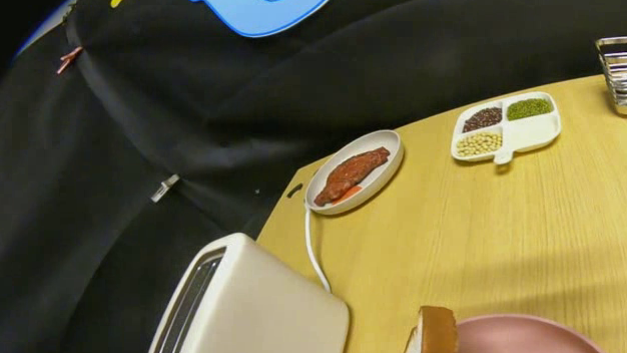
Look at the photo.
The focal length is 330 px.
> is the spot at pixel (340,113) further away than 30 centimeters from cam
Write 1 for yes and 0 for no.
1
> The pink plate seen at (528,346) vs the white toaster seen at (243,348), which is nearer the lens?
The pink plate.
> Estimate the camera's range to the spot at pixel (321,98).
72.0 centimeters.
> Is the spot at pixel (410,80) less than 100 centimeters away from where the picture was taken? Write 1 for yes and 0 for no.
1
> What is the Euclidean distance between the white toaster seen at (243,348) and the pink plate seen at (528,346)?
21.2 centimeters.
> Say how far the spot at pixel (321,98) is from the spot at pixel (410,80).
20.0 centimeters.
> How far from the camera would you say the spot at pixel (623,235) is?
17.8 centimeters.
